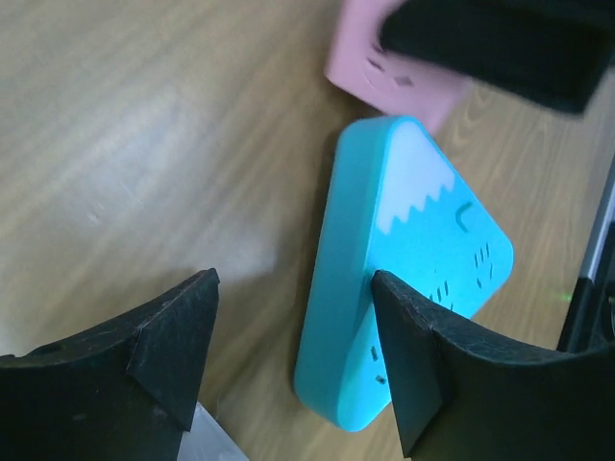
### How far is it from point [406, 234] over to point [143, 160] (millimetres)? No need to be exact. Number only.
112

### What depth does the camera see point [66, 189] at (millimetres)? No need to be exact. Number only.
134

### Could you estimate how far point [285, 320] is from the camera (millimetres)? No need to be exact. Number only.
177

### I want to know how far point [22, 252] is from the camera. In millimetres, please. No need to be exact. Number only.
125

### For this image, is the camera closer to point [12, 245] or not, when compared with point [143, 160]? Write 1 for yes and 0 for no.
1

### i need the depth for point [193, 186]
In millimetres, please. No need to be exact. Number only.
158

